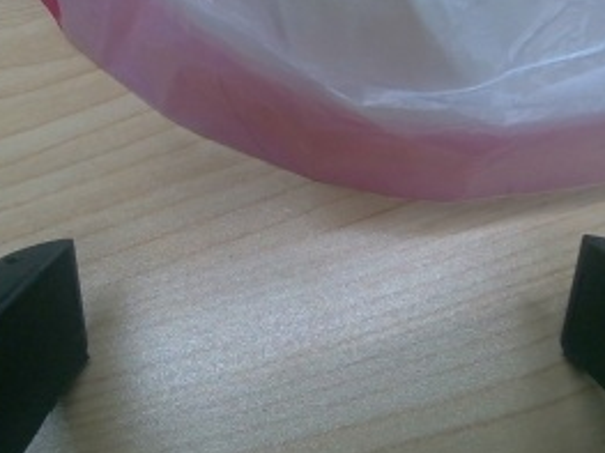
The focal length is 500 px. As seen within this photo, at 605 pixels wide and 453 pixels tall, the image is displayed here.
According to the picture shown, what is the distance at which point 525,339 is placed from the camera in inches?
4.12

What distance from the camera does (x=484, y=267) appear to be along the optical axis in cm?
11.1

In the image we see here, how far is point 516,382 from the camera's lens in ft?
0.330

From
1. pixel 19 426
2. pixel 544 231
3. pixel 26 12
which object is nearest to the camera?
pixel 19 426

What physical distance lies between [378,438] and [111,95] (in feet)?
0.334

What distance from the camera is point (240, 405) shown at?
9.5 cm

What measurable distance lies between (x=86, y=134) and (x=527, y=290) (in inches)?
4.25

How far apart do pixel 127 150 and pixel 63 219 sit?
0.074ft

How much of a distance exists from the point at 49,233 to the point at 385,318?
0.076 metres

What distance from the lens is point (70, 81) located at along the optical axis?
0.416 ft

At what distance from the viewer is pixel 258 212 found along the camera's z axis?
11.3 cm

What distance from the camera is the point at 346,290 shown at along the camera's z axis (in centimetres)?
10.6

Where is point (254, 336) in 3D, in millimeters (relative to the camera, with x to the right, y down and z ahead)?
(-10, 22, 101)

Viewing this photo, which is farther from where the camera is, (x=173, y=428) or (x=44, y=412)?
(x=173, y=428)

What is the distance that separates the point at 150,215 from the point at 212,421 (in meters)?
0.047

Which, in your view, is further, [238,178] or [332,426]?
[238,178]

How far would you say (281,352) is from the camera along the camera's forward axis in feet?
0.328

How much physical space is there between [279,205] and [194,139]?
2.8 cm

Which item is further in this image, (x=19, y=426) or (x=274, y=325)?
(x=274, y=325)

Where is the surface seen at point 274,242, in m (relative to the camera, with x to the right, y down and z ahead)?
(-0.006, 0.004, 0.110)

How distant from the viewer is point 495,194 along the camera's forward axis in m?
0.118

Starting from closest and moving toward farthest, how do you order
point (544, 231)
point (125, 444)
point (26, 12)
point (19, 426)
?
point (19, 426) < point (125, 444) < point (544, 231) < point (26, 12)

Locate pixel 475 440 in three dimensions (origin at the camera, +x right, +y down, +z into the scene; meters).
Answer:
(0.032, 0.040, 0.095)
